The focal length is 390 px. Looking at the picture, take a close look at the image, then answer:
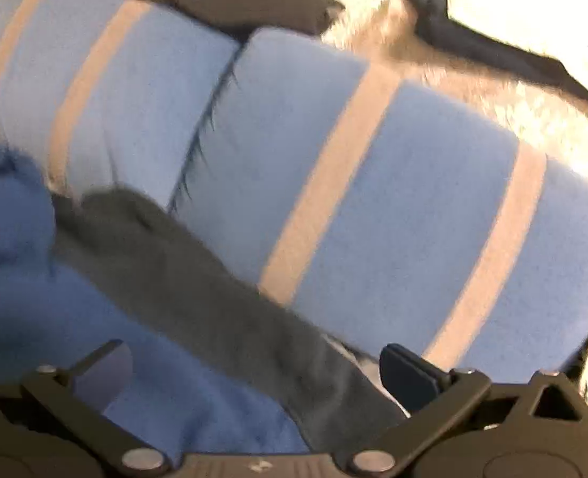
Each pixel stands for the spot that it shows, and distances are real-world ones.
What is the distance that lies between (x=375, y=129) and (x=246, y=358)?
0.293 metres

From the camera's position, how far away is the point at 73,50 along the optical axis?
1.666ft

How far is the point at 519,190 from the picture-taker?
1.364 feet

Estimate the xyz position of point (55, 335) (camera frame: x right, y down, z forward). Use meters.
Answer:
(-0.216, 0.087, 0.307)

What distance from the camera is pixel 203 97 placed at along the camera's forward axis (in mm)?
517

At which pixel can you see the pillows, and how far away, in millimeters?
(393, 190), 445 millimeters

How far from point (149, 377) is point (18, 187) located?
257 mm

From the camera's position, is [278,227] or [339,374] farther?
[278,227]

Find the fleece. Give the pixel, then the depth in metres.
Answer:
(48, 333), 0.304 metres

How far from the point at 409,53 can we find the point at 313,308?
39.1cm

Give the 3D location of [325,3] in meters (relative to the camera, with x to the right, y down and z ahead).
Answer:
(0.059, -0.384, 0.566)

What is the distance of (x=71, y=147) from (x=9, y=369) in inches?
15.27

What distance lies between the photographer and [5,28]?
510 millimetres

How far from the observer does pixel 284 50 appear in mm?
487

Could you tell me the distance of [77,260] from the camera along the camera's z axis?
0.383m

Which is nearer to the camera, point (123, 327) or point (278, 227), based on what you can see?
point (123, 327)

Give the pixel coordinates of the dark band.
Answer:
[239,317]

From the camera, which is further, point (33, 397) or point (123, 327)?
point (123, 327)

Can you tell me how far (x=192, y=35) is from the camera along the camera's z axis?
512 millimetres

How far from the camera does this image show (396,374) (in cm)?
11.7
